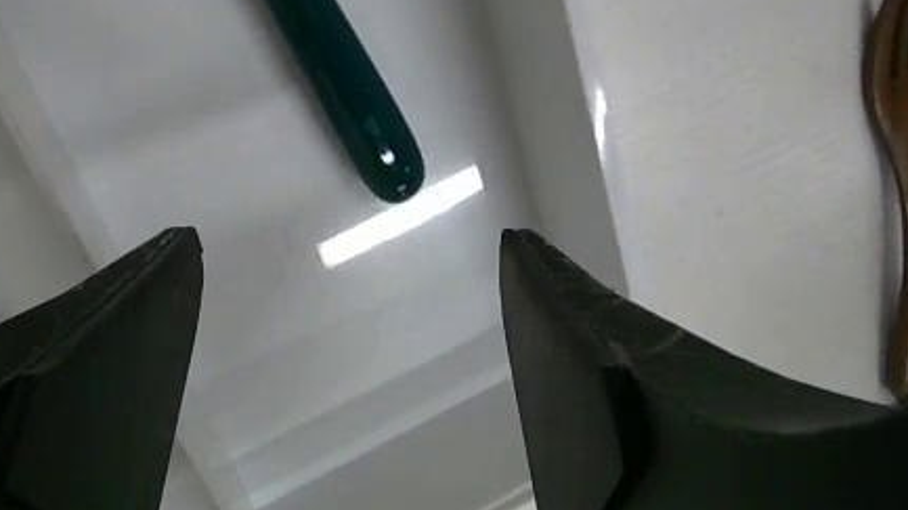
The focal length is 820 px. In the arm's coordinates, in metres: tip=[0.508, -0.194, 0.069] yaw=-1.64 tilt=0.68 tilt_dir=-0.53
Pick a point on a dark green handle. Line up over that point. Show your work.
Dark green handle: pixel (368, 122)
Spot straight below the gripper: (286, 174)
Gap right in the image ≈ 0.016 m
Gap up in the image ≈ 0.014 m
Image right, in the arm's axes = (cos(yaw), sin(yaw)) = (cos(-1.64), sin(-1.64)) = (-0.069, -0.998)
Image up, in the arm's axes = (-sin(yaw), cos(yaw)) = (0.998, -0.069)
Move = gap right * image right + gap up * image up = 0.016 * (-0.069, -0.998) + 0.014 * (0.998, -0.069) = (0.013, -0.017) m
Goal = tip + move = (0.508, -0.194) + (0.013, -0.017) = (0.521, -0.211) m
Distance to move = sqrt(0.013^2 + (-0.017)^2) = 0.021 m
Lined up before the move (within 0.02 m)? 0.021 >= 0.02, so no
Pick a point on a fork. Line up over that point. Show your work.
Fork: pixel (900, 30)
Spot straight below the gripper: (286, 174)
Gap right in the image ≈ 0.189 m
Gap up in the image ≈ 0.023 m
Image right, in the arm's axes = (cos(yaw), sin(yaw)) = (cos(-1.64), sin(-1.64)) = (-0.069, -0.998)
Image up, in the arm's axes = (-sin(yaw), cos(yaw)) = (0.998, -0.069)
Move = gap right * image right + gap up * image up = 0.189 * (-0.069, -0.998) + 0.023 * (0.998, -0.069) = (0.010, -0.190) m
Goal = tip + move = (0.508, -0.194) + (0.010, -0.190) = (0.518, -0.384) m
Distance to move = sqrt(0.010^2 + (-0.190)^2) = 0.190 m
Lined up before the move (within 0.02 m)? 0.190 >= 0.02, so no
